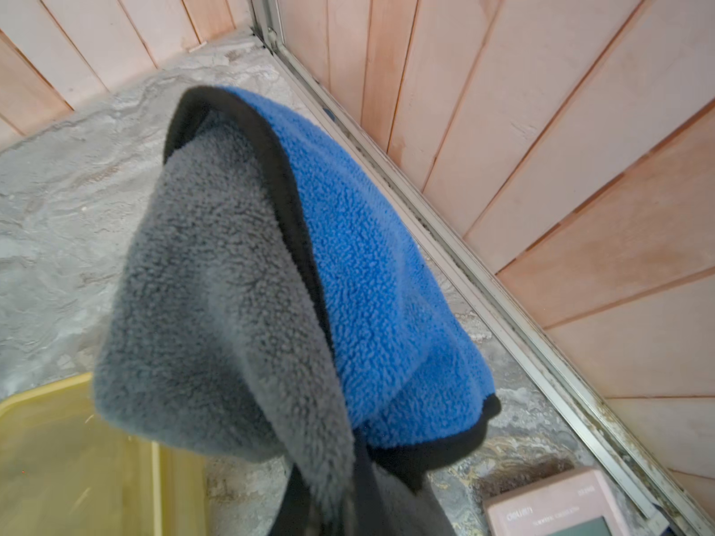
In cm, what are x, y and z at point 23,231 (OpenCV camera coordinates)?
(-35.9, -3.6, 29.3)

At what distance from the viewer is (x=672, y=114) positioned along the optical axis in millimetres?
160

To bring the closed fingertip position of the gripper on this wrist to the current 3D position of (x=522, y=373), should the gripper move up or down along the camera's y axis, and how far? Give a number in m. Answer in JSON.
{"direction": "down", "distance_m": 0.032}

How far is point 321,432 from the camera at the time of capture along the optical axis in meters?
0.071

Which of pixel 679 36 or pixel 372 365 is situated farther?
pixel 679 36

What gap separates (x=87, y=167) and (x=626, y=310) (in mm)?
538

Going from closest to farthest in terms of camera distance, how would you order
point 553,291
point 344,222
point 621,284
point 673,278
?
point 344,222, point 673,278, point 621,284, point 553,291

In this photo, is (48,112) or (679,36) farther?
(48,112)

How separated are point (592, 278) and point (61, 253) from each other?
489mm

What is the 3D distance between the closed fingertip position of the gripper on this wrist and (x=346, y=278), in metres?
0.048

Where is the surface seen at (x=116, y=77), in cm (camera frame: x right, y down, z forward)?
(-31.5, -23.3, 36.3)

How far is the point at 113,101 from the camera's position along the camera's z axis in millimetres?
365

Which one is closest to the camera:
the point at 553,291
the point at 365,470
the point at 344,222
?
the point at 365,470

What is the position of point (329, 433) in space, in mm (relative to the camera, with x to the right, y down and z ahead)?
(-7, 37, 72)

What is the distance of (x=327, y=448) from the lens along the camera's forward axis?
7.1cm

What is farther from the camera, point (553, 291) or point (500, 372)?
point (553, 291)

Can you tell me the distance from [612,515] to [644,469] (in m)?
0.066

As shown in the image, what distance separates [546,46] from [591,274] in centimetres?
15.6

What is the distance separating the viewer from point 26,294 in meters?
0.270

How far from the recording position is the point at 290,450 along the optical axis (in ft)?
0.231

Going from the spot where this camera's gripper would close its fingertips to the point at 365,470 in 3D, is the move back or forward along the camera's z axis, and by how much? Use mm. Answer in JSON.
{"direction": "back", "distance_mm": 26}

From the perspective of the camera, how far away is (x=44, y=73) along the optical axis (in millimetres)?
319

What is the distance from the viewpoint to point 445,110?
0.269 meters

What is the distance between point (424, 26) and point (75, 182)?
1.283 ft

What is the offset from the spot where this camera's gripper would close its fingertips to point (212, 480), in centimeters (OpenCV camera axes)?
(-10.5, 10.4, 13.0)

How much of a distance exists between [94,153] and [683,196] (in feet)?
1.698

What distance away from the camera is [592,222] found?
8.77 inches
